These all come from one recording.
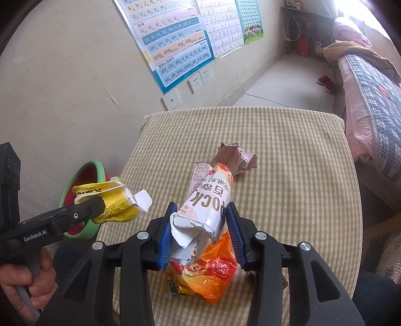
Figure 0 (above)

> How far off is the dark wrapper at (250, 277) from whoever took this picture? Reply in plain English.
Roughly 14.7 centimetres.
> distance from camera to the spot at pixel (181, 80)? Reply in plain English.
Close to 64.8 centimetres.
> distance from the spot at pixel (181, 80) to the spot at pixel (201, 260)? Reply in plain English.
Best guess: 72.6 centimetres.
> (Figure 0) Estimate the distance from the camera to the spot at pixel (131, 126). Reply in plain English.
It's roughly 57.9 centimetres from the lens.
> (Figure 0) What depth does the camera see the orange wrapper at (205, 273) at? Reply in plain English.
Looks like 16.8 centimetres.
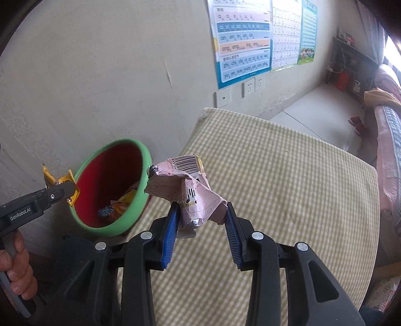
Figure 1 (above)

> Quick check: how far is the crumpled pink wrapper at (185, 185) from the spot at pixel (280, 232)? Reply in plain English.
Just about 20.3 centimetres.
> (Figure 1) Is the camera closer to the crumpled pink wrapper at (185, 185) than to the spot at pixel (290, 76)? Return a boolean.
True
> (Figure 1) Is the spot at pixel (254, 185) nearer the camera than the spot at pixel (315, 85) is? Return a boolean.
True
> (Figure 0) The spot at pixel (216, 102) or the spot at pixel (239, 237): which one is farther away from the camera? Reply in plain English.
The spot at pixel (216, 102) is the farther one.
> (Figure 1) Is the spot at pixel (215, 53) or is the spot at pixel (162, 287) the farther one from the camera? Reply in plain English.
The spot at pixel (215, 53) is deeper.
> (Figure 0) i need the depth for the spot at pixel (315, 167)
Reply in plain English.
It's about 22.9 centimetres away.
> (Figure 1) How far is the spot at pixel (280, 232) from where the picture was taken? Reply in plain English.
The camera is 21.9 centimetres from the spot at pixel (280, 232).
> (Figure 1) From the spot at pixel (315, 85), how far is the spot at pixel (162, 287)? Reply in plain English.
Estimated: 201.9 centimetres.
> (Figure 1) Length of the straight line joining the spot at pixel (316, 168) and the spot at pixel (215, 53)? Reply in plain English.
Roughly 49.6 centimetres in a straight line.
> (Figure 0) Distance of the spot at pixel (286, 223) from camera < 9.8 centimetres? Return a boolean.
False
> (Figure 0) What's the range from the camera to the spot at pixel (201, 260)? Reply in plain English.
Close to 17.7 centimetres.
